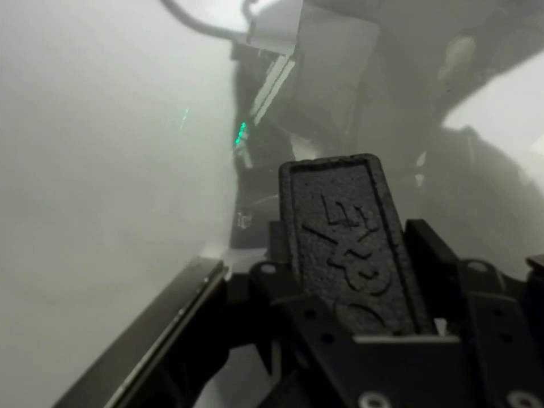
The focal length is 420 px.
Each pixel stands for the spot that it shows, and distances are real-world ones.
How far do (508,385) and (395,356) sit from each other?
2.3 centimetres

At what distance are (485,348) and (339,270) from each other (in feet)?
0.24

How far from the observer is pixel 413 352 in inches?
3.59

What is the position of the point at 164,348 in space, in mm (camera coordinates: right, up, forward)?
(-23, -31, 89)

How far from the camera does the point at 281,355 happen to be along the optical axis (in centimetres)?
10.3

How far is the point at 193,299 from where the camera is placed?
0.11 metres

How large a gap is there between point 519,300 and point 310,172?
0.09 meters

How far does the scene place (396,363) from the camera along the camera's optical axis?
8.7cm

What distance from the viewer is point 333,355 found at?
3.11 inches

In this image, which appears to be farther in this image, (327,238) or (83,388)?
(327,238)

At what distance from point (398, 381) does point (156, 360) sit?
0.160 ft

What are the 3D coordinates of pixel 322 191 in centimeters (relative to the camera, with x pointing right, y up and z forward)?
(2.1, 0.5, 17.4)

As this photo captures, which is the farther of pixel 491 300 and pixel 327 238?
pixel 327 238

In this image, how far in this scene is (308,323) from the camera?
0.09 m

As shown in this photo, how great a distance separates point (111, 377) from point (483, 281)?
0.10 metres

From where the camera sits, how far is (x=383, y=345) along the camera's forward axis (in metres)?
0.09

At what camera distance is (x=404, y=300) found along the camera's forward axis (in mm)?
143

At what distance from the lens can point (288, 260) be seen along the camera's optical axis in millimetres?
132

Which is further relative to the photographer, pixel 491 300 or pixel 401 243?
pixel 401 243

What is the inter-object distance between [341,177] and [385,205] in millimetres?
23

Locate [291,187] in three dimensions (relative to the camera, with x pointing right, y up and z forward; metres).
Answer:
(0.008, 0.007, 0.175)
